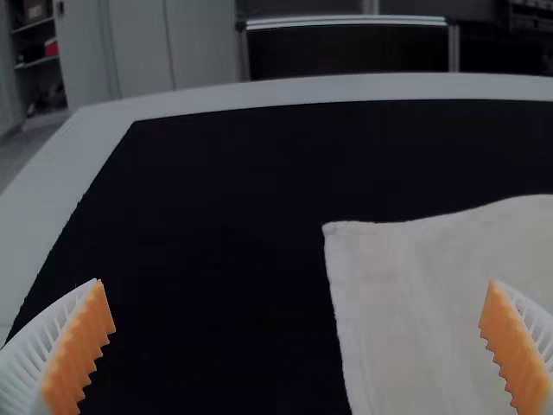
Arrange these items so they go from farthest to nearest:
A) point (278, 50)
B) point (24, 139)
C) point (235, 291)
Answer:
point (24, 139) → point (278, 50) → point (235, 291)

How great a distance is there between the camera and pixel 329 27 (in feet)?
5.075

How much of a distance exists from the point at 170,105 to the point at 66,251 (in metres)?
0.402

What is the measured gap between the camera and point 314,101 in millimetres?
741

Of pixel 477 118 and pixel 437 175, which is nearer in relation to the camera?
pixel 437 175

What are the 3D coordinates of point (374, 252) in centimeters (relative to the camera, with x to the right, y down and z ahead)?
(6.4, 3.2, 41.6)

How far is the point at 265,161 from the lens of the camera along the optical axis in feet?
1.874

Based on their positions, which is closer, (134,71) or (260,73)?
(260,73)

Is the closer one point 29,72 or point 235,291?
point 235,291

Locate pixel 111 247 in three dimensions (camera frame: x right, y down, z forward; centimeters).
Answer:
(-18.8, 3.1, 43.6)

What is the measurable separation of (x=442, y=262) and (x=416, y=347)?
103 millimetres

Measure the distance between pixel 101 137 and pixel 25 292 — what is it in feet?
1.166

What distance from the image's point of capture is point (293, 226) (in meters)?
0.456

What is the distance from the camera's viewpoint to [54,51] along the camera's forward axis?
3008 millimetres

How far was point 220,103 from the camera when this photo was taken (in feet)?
2.479

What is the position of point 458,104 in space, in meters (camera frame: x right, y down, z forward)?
(0.259, -0.185, 0.731)

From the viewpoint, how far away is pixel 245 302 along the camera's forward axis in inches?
14.67

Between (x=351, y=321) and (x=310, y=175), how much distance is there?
22.5 cm

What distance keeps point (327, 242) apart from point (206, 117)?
364 mm

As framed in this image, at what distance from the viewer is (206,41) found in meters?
3.219

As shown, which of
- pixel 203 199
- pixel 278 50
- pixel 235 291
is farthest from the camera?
pixel 278 50

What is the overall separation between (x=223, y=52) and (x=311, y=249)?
3.224 meters

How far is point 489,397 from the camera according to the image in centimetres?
27.1
